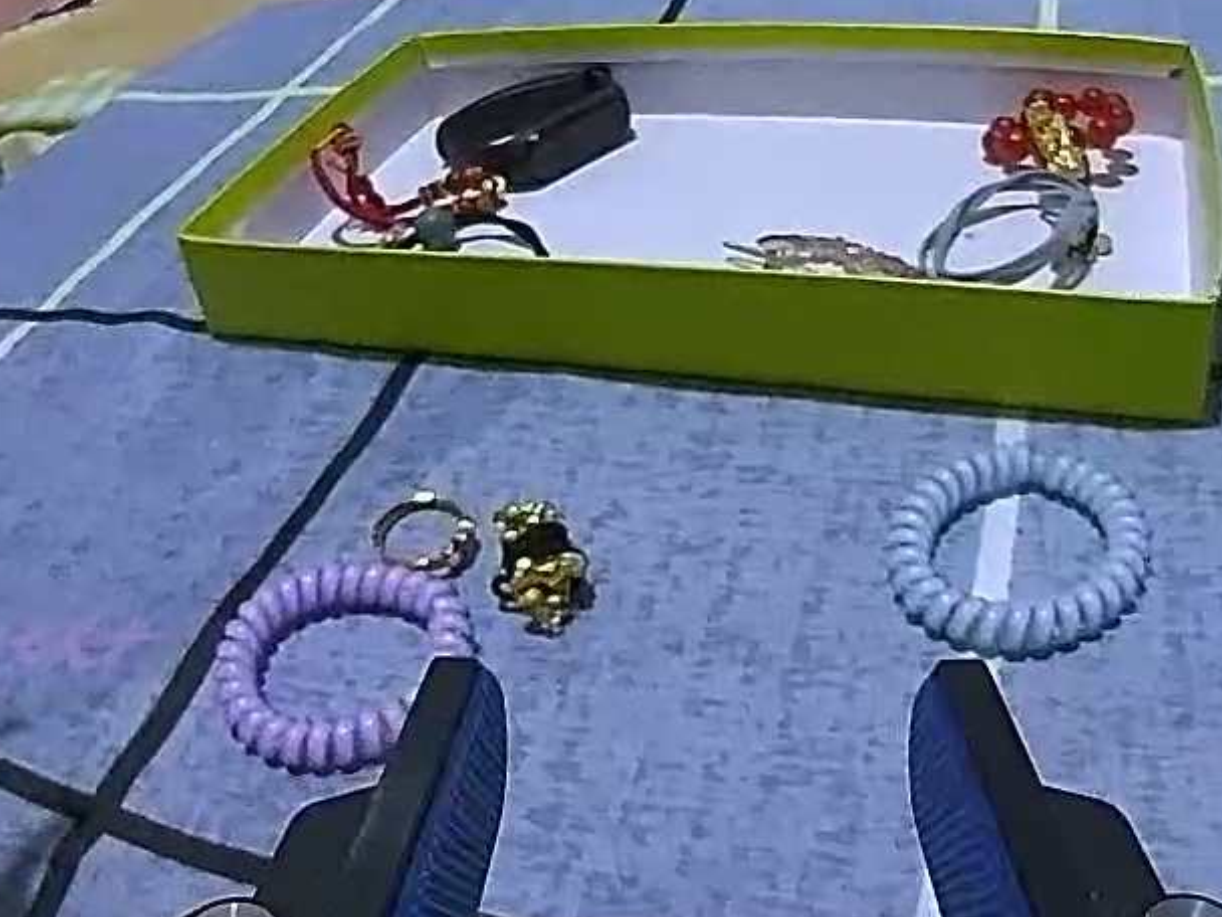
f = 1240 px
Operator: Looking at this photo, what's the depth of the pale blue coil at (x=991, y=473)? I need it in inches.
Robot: 10.2 in
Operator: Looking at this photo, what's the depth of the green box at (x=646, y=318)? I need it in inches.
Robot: 11.7 in
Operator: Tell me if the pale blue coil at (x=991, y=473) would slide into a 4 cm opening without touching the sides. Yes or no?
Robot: No
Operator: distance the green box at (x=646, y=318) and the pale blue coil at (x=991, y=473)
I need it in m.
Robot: 0.091 m
